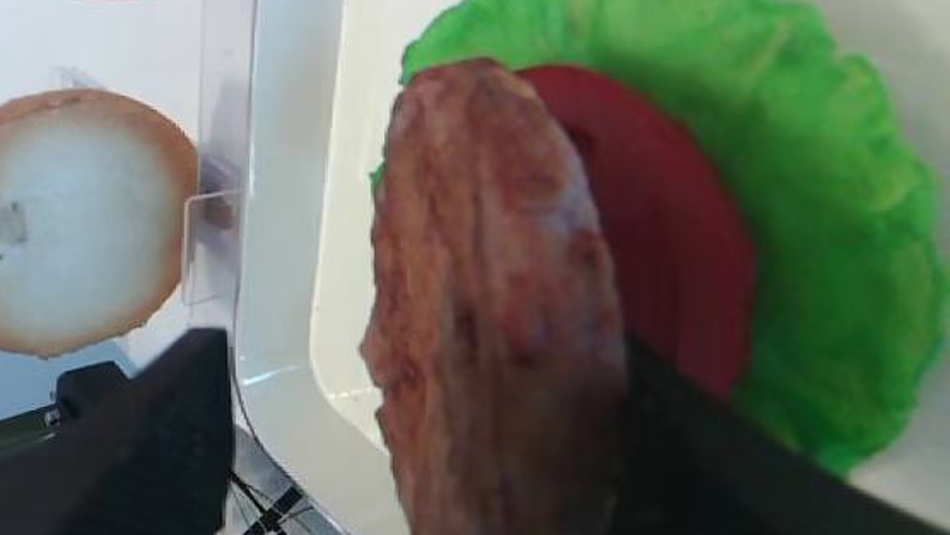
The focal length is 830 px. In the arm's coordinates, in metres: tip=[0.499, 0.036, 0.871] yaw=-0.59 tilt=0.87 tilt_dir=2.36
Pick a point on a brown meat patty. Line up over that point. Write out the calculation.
Brown meat patty: pixel (492, 349)
Going straight down, the gripper lands at: (692, 279)
Offset right in the picture ≈ 0.018 m (measured parallel to the ground, though from here the point appears left of the landing spot)
Offset up in the picture ≈ 0.011 m (measured parallel to the ground, though from here the point appears below the landing spot)
Picture right, in the arm's axes = (cos(yaw), sin(yaw)) = (cos(-0.59), sin(-0.59)) = (0.831, -0.556)
Picture up, in the arm's axes = (-sin(yaw), cos(yaw)) = (0.556, 0.831)
Move = offset right × picture right + offset up × picture up = 0.018 × (0.831, -0.556) + 0.011 × (0.556, 0.831) = (0.021, -0.001) m
Goal = tip + move = (0.499, 0.036) + (0.021, -0.001) = (0.520, 0.035) m
Length of the move = √(0.021² + (-0.001)²) = 0.021 m
Lined up to begin with (within 0.02 m)? 0.021 ≥ 0.02, so no
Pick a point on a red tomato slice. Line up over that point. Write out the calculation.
Red tomato slice: pixel (670, 219)
Going straight down, the gripper lands at: (692, 279)
Offset right in the picture ≈ 0.012 m (measured parallel to the ground, though from here the point appears left of the landing spot)
Offset up in the picture ≈ 0.019 m
Picture right, in the arm's axes = (cos(yaw), sin(yaw)) = (cos(-0.59), sin(-0.59)) = (0.831, -0.556)
Picture up, in the arm's axes = (-sin(yaw), cos(yaw)) = (0.556, 0.831)
Move = offset right × picture right + offset up × picture up = 0.012 × (0.831, -0.556) + 0.019 × (0.556, 0.831) = (0.021, 0.009) m
Goal = tip + move = (0.499, 0.036) + (0.021, 0.009) = (0.520, 0.045) m
Length of the move = √(0.021² + 0.009²) = 0.023 m
Lined up to begin with (within 0.02 m)? 0.023 ≥ 0.02, so no
